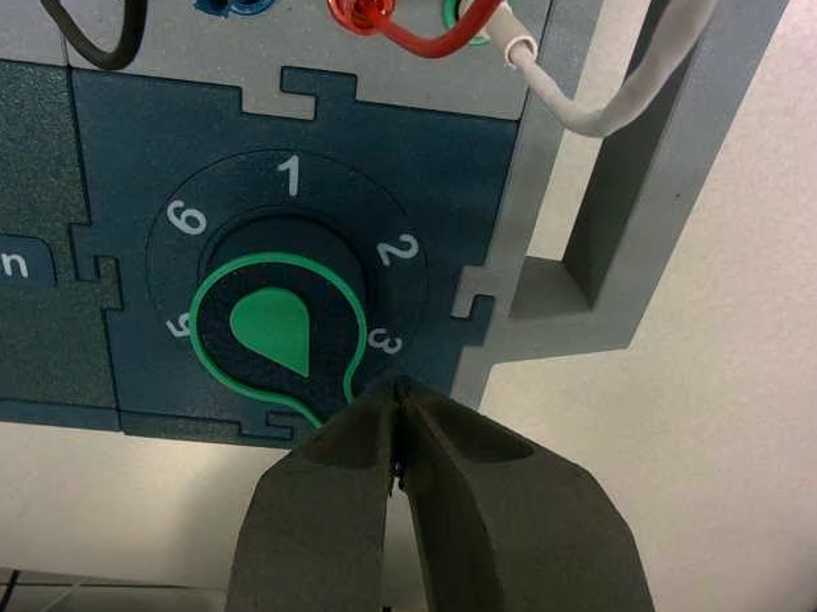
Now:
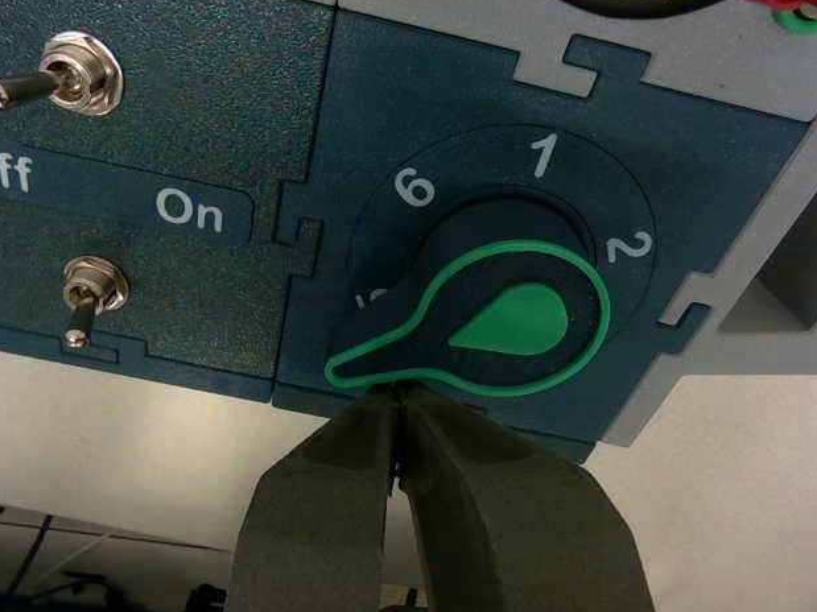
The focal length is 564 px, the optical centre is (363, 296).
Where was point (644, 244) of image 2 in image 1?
[411, 245]
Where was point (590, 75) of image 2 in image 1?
[309, 100]
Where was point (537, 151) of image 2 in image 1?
[285, 172]
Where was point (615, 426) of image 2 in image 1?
hidden
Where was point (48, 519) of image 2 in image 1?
[15, 574]
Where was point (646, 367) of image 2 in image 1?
[456, 360]
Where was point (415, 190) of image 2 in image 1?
[187, 220]
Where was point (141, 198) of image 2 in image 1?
out of view
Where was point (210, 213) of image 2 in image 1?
[13, 260]
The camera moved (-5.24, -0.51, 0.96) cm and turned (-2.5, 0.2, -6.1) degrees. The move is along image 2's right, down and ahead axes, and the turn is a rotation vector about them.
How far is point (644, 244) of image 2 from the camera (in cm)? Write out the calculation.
Same point in image 1: (411, 245)
Lens distortion: small
Without the rotation = (411, 245) rotated by (2.5, -0.2, 6.1) degrees = (416, 225)
Parallax in x = 416 - 644 = -228 px
Pixels from centre = 416 - 363 = 53 px
Depth = (focal length · move right - pixels from centre · move ahead) / parallax = (564 · (-5.24) - 53 · 0.96) / (-228) = (-2955.36 - 50.88) / (-228) = -3006.24 / (-228) = 13.2 cm
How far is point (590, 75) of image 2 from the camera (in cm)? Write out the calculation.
Same point in image 1: (309, 100)
Lens distortion: small
Without the rotation = (309, 100) rotated by (2.5, -0.2, 6.1) degrees = (329, 67)
Parallax in x = 329 - 590 = -261 px
Pixels from centre = 329 - 363 = -34 px
Depth = (focal length · move right - pixels from centre · move ahead) / parallax = (564 · (-5.24) - (-34) · 0.96) / (-261) = (-2955.36 - (-32.64)) / (-261) = -2922.72 / (-261) = 11.2 cm
